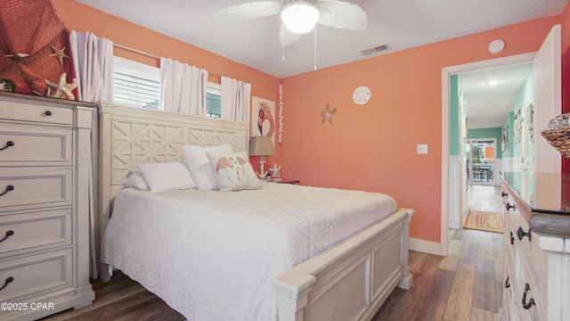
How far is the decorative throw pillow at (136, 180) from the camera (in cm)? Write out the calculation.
Edge pixels: (123, 183), (149, 189)
True size ≈ 23.9 cm
Size in pixels = √((149 − 123)² + (189 − 183)²) = 27 px
Focal length ≈ 270 px
Depth = focal length × true size ÷ size in pixels = 270 × 23.9 ÷ 27 = 239.0 cm
